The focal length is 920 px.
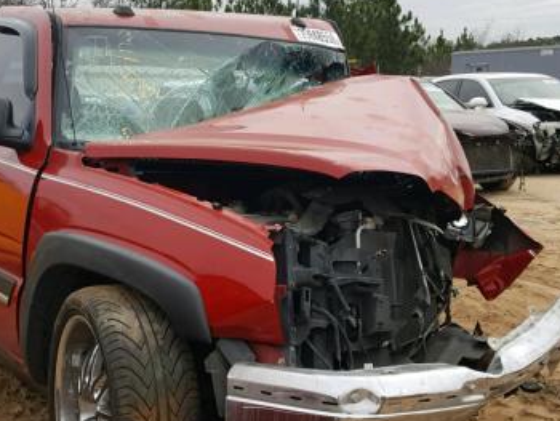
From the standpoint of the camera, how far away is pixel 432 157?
10.8 feet

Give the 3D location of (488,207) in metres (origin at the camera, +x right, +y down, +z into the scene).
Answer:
(0.89, -0.01, 3.95)

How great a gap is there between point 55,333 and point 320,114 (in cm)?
131

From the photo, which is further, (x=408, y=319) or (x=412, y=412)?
(x=408, y=319)

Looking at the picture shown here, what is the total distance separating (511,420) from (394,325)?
152 cm

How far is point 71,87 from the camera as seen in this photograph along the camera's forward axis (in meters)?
3.88

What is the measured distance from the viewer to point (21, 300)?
366 centimetres

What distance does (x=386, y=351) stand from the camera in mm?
3223

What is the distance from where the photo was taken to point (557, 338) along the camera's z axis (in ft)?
10.8

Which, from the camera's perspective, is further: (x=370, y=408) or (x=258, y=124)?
(x=258, y=124)

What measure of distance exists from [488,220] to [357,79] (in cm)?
87

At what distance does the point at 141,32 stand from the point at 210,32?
0.37m

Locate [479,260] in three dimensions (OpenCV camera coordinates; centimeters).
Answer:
(87, 22, 404)

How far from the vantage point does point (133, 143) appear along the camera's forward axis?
10.8 ft

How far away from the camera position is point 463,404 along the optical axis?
2.74 metres

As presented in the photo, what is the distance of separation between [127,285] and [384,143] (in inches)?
40.6

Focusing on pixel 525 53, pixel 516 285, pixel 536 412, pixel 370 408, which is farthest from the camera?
pixel 525 53

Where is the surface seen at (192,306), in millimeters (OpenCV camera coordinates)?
(-273, 301, 2863)

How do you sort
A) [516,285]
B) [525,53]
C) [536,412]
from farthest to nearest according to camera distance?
[525,53], [516,285], [536,412]

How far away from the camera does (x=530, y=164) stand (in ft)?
46.9

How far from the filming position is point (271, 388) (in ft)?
8.71

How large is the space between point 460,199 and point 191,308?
3.41ft

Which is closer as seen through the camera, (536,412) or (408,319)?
(408,319)
